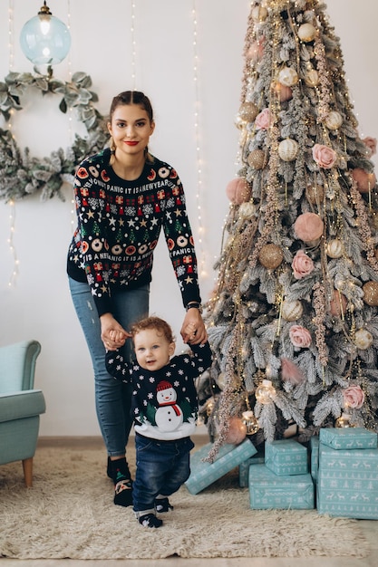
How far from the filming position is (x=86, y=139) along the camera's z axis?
125 inches

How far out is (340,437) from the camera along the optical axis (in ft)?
6.97

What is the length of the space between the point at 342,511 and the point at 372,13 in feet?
7.48

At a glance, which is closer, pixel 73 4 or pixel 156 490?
pixel 156 490

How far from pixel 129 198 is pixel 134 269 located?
26 cm

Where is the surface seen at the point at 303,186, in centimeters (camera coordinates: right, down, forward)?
(41, -35, 238)

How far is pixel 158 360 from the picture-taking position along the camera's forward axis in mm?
2039

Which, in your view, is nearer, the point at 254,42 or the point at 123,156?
the point at 123,156

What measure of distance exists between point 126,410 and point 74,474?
0.48 m

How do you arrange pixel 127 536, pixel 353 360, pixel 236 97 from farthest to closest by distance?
pixel 236 97 > pixel 353 360 > pixel 127 536

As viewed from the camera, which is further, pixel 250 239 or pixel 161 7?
pixel 161 7

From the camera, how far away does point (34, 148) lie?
10.5 ft

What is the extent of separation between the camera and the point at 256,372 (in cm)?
242

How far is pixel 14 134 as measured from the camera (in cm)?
321

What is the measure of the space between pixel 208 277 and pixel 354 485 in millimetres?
1385

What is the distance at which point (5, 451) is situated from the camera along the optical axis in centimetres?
244

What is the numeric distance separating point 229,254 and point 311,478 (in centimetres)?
84

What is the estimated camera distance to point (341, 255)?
7.75 ft

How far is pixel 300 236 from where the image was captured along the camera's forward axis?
2357 mm

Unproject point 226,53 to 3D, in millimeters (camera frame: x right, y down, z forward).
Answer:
(178, -1100, 3189)

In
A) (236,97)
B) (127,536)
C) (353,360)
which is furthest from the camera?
(236,97)

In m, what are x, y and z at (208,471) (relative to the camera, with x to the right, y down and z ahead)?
(0.07, 0.66, 2.35)

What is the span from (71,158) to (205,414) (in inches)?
54.3
